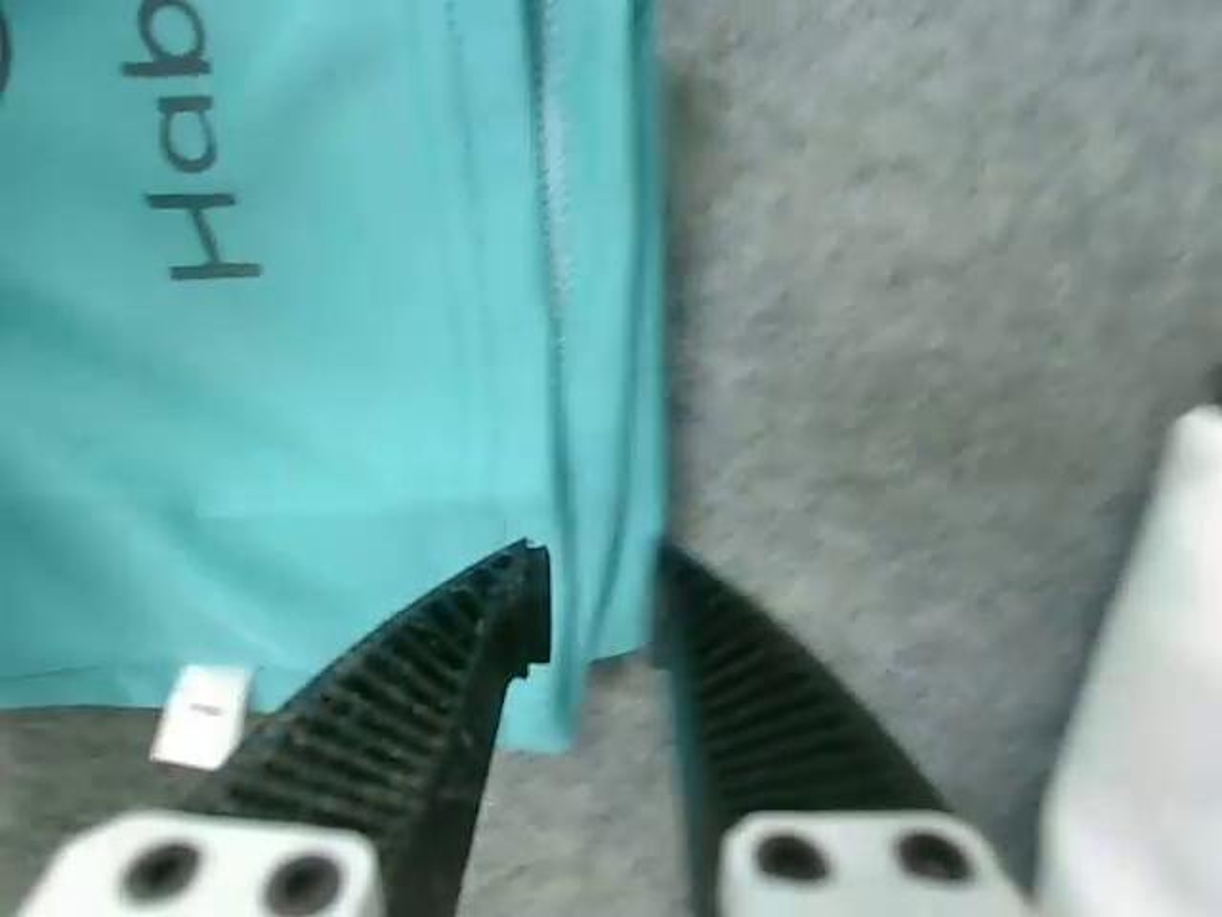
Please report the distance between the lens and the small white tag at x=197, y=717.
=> Along the camera's viewing axis, the small white tag at x=197, y=717 is 19.2 centimeters out.
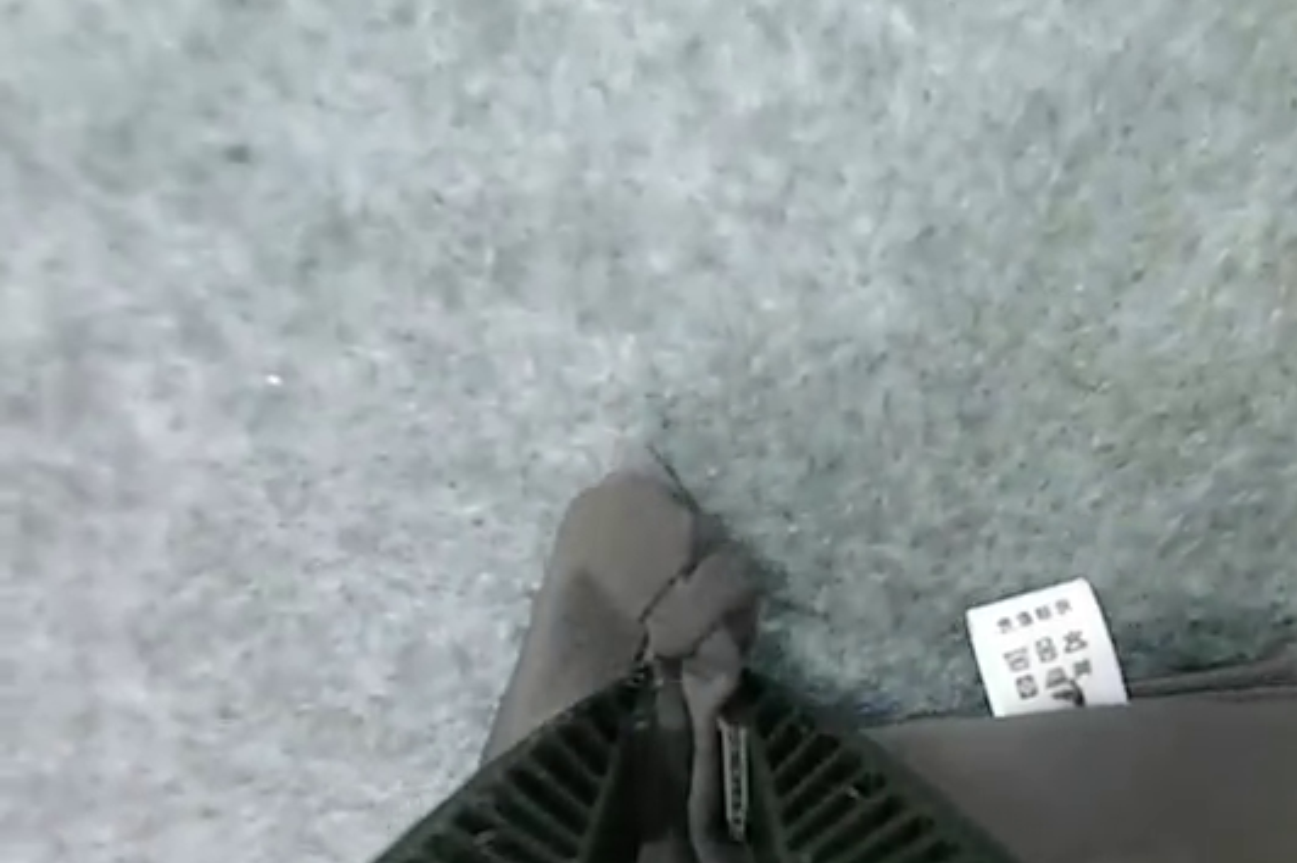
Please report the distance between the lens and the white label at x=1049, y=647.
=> Along the camera's viewing axis, the white label at x=1049, y=647 is 12.7 centimeters out.
